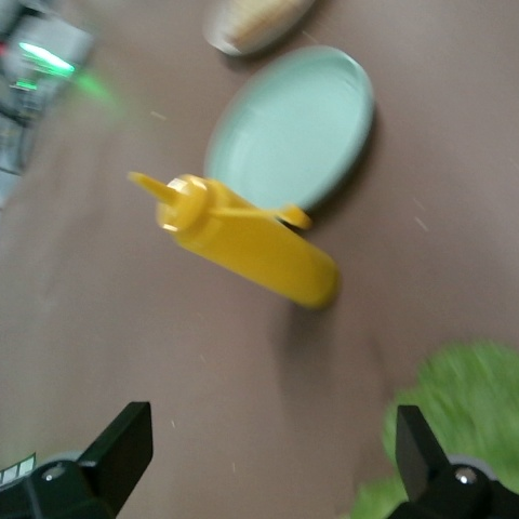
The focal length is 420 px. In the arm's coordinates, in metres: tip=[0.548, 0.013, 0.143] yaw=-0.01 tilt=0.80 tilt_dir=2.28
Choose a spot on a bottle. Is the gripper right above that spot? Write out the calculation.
Bottle: at (212, 222)
Going straight down, the gripper lands at: (414, 430)
Error right in the picture ≈ -0.053 m
Error up in the picture ≈ 0.108 m
Picture right, in the arm's axes = (cos(yaw), sin(yaw)) = (cos(-0.01), sin(-0.01)) = (1.000, -0.010)
Picture up, in the arm's axes = (-sin(yaw), cos(yaw)) = (0.010, 1.000)
Move = error right * picture right + error up * picture up = -0.053 * (1.000, -0.010) + 0.108 * (0.010, 1.000) = (-0.052, 0.109) m
Goal = tip + move = (0.548, 0.013) + (-0.052, 0.109) = (0.496, 0.122) m
Distance to move = sqrt((-0.052)^2 + 0.109^2) = 0.121 m
Lined up (within 0.02 m)? 0.121 >= 0.02, so no
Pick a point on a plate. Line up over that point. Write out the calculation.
Plate: at (289, 137)
Going straight down, the gripper lands at: (414, 430)
Error right in the picture ≈ -0.093 m
Error up in the picture ≈ 0.290 m
Picture right, in the arm's axes = (cos(yaw), sin(yaw)) = (cos(-0.01), sin(-0.01)) = (1.000, -0.010)
Picture up, in the arm's axes = (-sin(yaw), cos(yaw)) = (0.010, 1.000)
Move = error right * picture right + error up * picture up = -0.093 * (1.000, -0.010) + 0.290 * (0.010, 1.000) = (-0.090, 0.291) m
Goal = tip + move = (0.548, 0.013) + (-0.090, 0.291) = (0.458, 0.304) m
Distance to move = sqrt((-0.090)^2 + 0.291^2) = 0.305 m
Lined up before moving (within 0.02 m)? 0.305 >= 0.02, so no
